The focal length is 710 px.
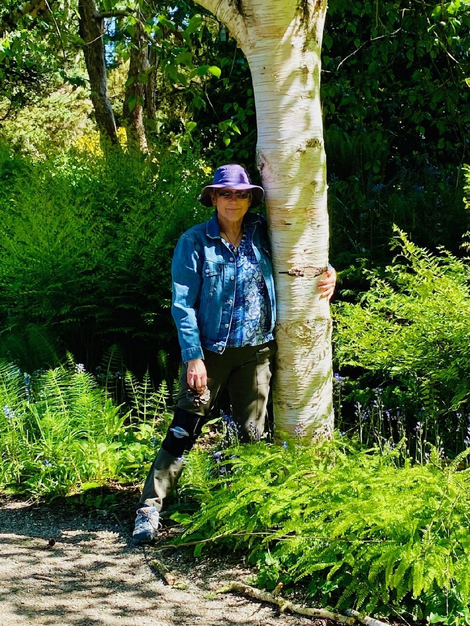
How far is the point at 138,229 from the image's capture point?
591cm

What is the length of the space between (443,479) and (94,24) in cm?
1011

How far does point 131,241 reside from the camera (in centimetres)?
588

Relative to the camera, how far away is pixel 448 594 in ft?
9.73

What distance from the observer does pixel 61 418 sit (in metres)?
4.93

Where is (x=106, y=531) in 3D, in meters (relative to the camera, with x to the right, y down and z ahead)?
(-0.75, 1.28, 4.15)

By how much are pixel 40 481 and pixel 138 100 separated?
2588 millimetres

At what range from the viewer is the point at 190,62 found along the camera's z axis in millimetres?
4664

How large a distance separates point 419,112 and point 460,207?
1219mm

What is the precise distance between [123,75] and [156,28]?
2306 centimetres

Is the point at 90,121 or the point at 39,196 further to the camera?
the point at 90,121

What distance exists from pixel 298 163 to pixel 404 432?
5.56 feet

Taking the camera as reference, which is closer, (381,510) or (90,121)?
(381,510)

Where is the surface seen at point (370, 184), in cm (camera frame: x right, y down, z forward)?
(146, -138, 759)

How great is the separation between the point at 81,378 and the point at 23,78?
15.0 metres

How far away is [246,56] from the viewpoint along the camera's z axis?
393 cm

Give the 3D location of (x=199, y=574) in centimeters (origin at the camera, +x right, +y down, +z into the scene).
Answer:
(-18, 133, 359)

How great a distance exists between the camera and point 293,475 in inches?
139

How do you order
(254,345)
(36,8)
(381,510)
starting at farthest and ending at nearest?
(36,8), (254,345), (381,510)

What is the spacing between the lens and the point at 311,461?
3783 mm

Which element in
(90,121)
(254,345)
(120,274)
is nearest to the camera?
(254,345)

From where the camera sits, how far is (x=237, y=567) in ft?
11.8

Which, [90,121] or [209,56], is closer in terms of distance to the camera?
[209,56]
